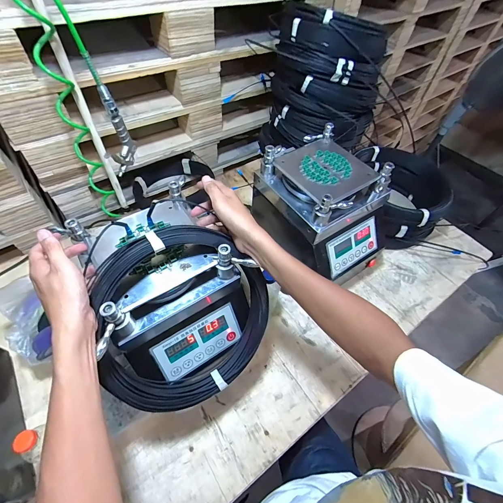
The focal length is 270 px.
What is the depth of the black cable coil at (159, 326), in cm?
43.8
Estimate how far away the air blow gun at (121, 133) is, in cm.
59.1
